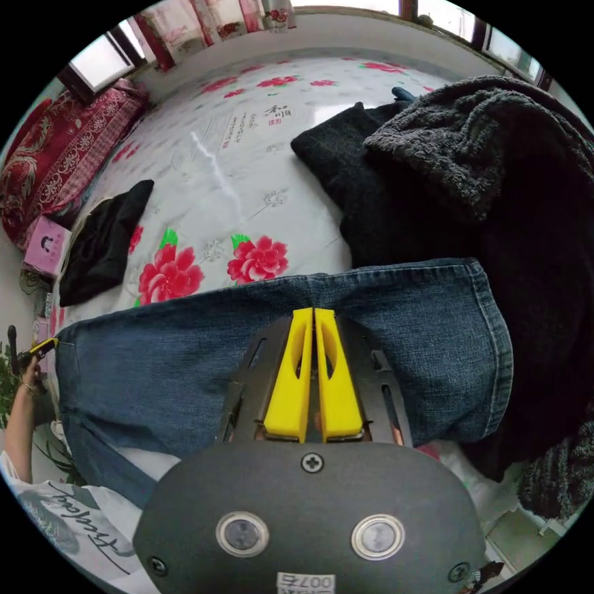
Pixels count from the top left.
Camera-to-point column 180, row 283 range?
299 millimetres.
What is the distance between point column 332, row 258 and point column 150, row 232, measured point to point?
406 millimetres.
Can you tell me whether point column 150, row 232 or point column 245, row 266 is closer to the camera?
Point column 245, row 266.
what is distance of point column 332, row 258 to the camera
264 millimetres.
Which is more close to camera, point column 184, row 184 or point column 440, row 233?
Point column 440, row 233.
depth of point column 377, row 219
234 millimetres.
